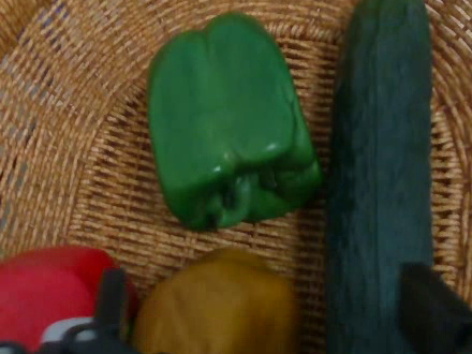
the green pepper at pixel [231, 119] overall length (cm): 9
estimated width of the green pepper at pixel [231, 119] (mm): 59
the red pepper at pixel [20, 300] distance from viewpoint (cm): 24
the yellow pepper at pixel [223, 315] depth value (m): 0.23
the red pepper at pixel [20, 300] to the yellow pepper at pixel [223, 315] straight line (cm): 7
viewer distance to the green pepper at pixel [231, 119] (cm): 25
